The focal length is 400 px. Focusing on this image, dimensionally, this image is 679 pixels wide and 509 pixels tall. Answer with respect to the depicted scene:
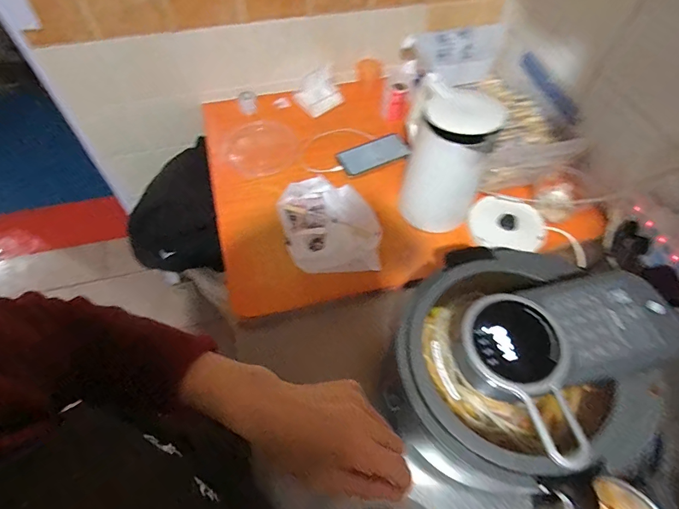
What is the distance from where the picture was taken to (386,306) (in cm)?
75.6

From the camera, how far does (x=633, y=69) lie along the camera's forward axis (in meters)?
0.76

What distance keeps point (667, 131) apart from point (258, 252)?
80.7 cm

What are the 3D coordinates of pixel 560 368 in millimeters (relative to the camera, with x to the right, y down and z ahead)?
(245, 126, 440)

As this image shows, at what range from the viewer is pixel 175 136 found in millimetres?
1046

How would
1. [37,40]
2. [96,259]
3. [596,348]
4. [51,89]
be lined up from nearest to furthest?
1. [596,348]
2. [37,40]
3. [51,89]
4. [96,259]

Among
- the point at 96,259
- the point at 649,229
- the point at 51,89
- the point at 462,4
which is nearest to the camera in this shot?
the point at 649,229

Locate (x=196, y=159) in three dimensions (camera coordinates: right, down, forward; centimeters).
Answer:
(-38.5, -25.7, 107.2)

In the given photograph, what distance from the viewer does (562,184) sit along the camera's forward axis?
0.85 meters

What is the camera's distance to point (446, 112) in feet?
2.14

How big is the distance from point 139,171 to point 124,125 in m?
0.14

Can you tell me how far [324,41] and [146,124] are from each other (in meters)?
0.50

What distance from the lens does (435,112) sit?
649 millimetres

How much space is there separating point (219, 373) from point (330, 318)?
17.03 inches

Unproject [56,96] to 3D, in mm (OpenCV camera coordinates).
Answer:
(-660, -369, 927)

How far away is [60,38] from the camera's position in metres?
0.81

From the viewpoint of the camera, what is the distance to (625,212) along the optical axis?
76.5 centimetres

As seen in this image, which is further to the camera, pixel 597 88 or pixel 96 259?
pixel 96 259

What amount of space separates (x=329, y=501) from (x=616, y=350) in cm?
45.1

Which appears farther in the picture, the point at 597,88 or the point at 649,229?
the point at 597,88

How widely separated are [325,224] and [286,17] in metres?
0.51

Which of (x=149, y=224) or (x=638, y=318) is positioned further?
(x=149, y=224)

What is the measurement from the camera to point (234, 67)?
3.144 ft
